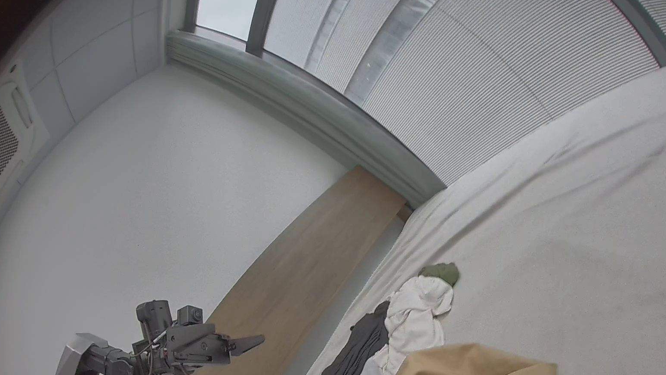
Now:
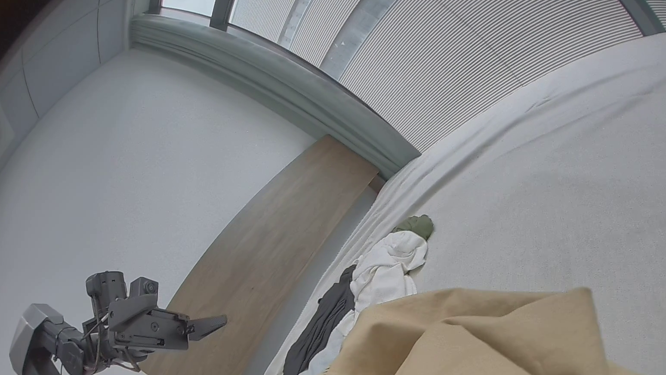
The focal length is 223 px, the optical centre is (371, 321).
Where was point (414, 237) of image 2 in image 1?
[443, 284]
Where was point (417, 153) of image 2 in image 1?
[443, 185]
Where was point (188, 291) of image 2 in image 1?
[226, 309]
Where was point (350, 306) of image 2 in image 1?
[384, 340]
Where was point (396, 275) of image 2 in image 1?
[427, 319]
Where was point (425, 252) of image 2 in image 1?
[451, 299]
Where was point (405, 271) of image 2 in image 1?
[433, 316]
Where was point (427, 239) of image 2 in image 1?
[452, 286]
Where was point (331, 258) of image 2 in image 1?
[361, 285]
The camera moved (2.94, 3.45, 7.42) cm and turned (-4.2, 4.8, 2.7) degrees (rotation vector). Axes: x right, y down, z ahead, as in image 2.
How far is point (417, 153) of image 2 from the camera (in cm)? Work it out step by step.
Match in image 1: (443, 185)
Lens distortion: too large to triangulate
Depth by eye ≈ 100.4 cm
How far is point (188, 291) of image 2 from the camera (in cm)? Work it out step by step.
Match in image 1: (226, 309)
Lens distortion: too large to triangulate
Depth by eye ≈ 71.7 cm
